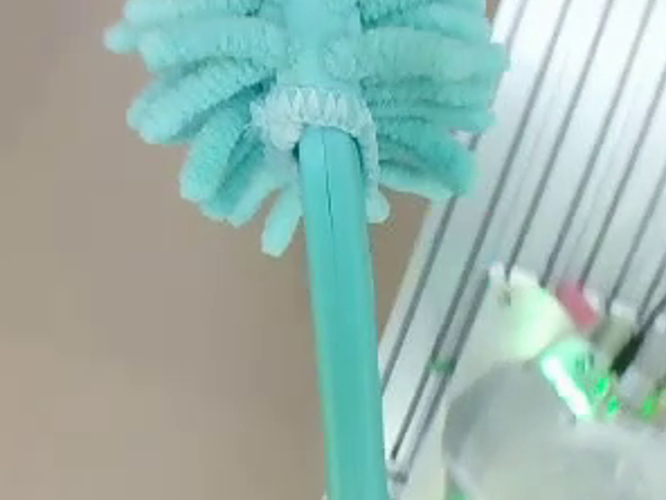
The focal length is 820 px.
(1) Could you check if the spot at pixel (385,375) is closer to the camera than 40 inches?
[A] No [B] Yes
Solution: B
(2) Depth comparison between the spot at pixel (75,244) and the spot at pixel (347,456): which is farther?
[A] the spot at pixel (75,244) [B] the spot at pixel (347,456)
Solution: A
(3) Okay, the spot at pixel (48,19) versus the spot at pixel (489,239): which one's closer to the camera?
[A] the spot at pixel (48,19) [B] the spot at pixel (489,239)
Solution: A
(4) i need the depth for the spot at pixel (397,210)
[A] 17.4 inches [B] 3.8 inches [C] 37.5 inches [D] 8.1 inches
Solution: A
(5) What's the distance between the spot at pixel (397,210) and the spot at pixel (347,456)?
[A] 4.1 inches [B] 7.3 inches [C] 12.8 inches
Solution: C
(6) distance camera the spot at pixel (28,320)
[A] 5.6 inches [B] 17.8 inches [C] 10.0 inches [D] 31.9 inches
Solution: B
